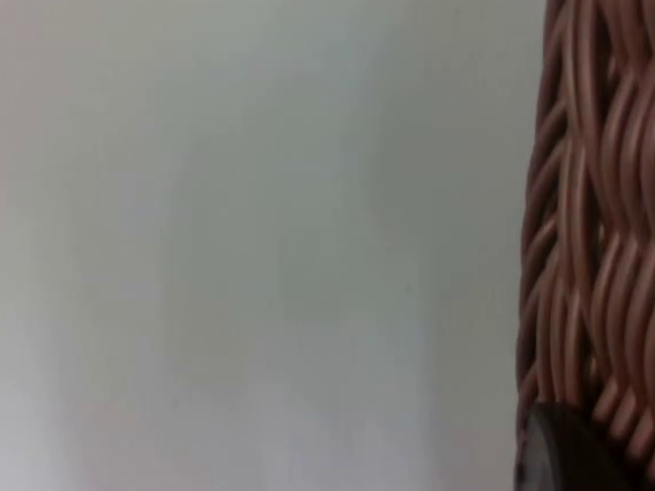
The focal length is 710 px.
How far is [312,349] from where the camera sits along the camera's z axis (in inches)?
9.22

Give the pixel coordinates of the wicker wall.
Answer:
(611, 233)

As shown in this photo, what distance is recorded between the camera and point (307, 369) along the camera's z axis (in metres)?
0.233

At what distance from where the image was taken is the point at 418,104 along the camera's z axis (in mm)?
257

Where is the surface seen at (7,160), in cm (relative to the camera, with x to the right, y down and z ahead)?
(-8.6, -2.3, 19.3)

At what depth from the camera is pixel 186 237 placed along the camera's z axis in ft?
0.708

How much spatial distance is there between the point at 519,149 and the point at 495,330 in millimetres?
71

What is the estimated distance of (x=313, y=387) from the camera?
0.768 ft

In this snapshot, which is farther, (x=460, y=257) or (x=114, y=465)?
(x=460, y=257)

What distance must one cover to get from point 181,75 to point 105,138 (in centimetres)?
3.1

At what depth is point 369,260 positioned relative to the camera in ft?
0.805

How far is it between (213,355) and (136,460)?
3.7cm

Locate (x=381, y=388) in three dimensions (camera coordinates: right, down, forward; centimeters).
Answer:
(1.9, 5.0, 24.6)

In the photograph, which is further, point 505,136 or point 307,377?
point 505,136

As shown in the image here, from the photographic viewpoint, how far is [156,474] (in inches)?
8.25

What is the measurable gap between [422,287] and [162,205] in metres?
0.098

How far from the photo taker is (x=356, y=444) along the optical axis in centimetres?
24.1
